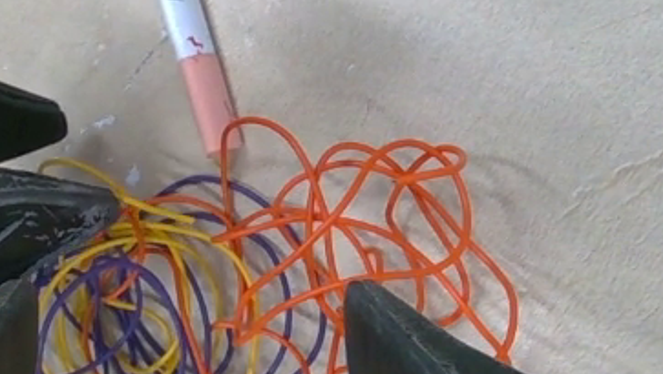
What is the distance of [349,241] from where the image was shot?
0.769ft

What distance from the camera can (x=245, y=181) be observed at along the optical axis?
0.246m

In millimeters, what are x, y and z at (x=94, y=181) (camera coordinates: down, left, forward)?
(-2, 82, 266)

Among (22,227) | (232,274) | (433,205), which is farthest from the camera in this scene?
(232,274)

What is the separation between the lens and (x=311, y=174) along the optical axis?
0.236m

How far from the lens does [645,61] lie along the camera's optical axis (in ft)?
0.682

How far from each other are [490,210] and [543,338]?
0.036m

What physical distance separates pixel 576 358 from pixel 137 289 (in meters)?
0.133

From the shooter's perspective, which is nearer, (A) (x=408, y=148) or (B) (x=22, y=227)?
(B) (x=22, y=227)

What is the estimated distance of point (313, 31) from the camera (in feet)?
0.775

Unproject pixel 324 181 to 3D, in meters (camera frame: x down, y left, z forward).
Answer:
(-0.001, 0.003, 0.237)

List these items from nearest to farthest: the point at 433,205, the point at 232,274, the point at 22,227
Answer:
the point at 22,227, the point at 433,205, the point at 232,274

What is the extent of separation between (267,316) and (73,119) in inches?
3.85

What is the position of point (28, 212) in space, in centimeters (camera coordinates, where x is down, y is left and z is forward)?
(0.7, 7.9, 19.8)

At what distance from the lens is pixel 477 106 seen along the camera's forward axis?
0.222 m

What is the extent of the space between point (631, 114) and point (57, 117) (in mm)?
160

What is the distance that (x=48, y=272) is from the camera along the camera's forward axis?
0.865ft

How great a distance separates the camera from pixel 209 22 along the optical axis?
0.812ft

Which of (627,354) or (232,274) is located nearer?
(627,354)

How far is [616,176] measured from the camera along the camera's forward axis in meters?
0.211

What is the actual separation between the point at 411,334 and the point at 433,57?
126mm

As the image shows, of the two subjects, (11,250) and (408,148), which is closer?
(11,250)

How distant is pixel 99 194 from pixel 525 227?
116 millimetres
